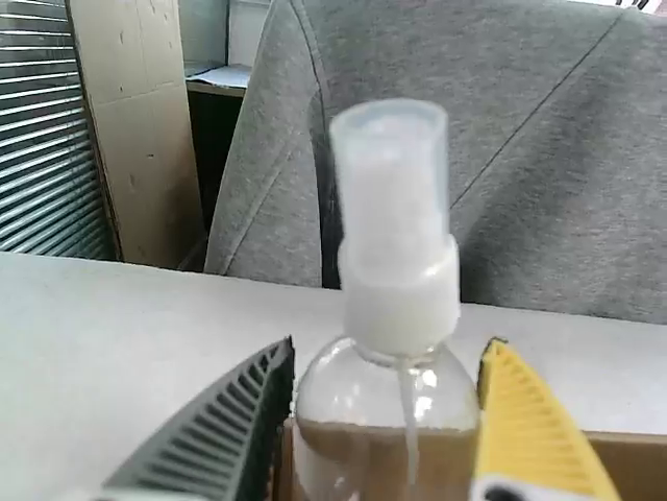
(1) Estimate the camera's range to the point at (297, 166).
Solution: 34.5 cm.
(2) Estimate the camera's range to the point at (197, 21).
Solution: 162.2 cm.
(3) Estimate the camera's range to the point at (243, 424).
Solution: 9.1 cm.
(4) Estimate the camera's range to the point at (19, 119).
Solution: 80.0 cm.
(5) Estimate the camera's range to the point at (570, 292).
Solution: 35.6 cm.
